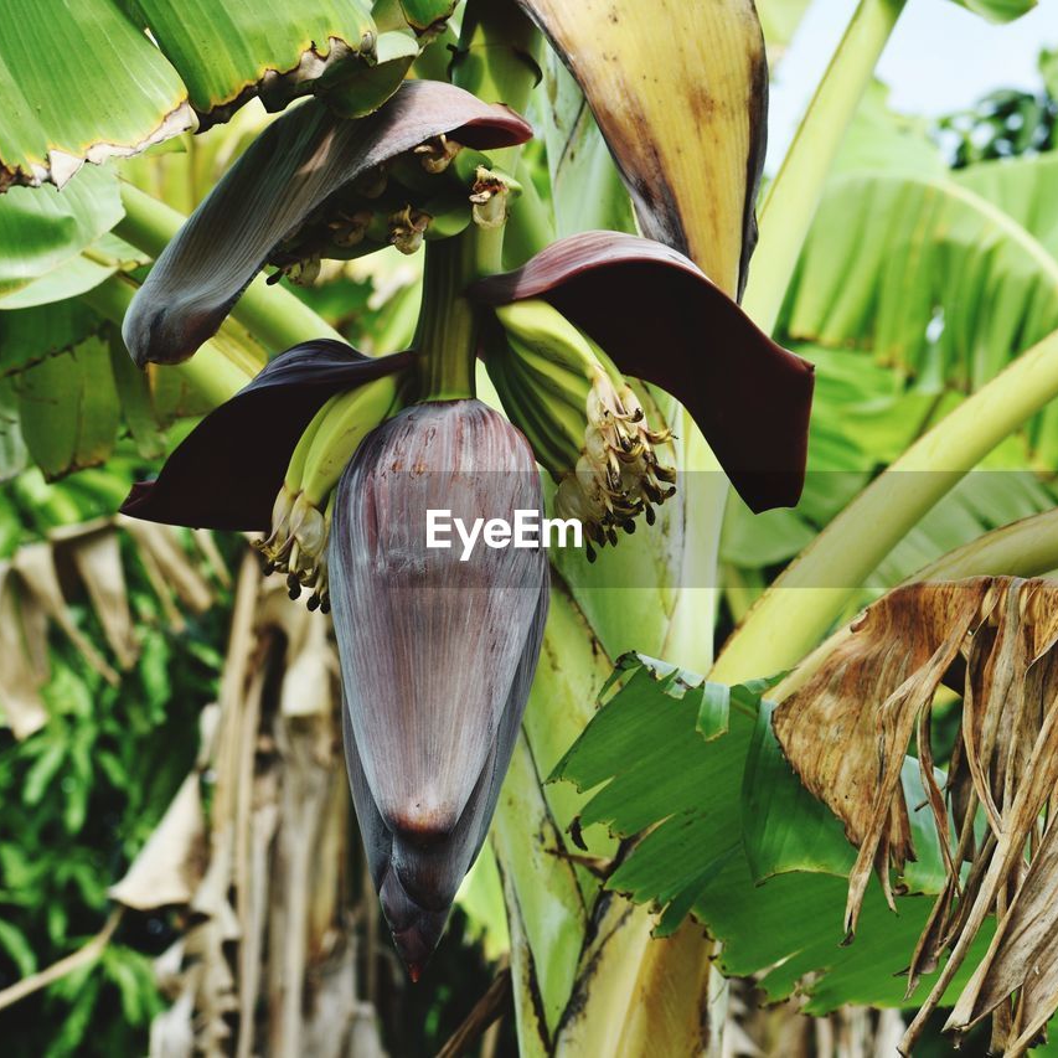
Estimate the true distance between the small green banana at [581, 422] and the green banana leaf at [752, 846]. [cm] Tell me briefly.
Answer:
Roughly 28.0 cm in a straight line.
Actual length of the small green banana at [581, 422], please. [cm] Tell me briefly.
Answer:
10.4 cm or so.
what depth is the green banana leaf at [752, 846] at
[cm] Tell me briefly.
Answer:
Maybe 108.7 cm.
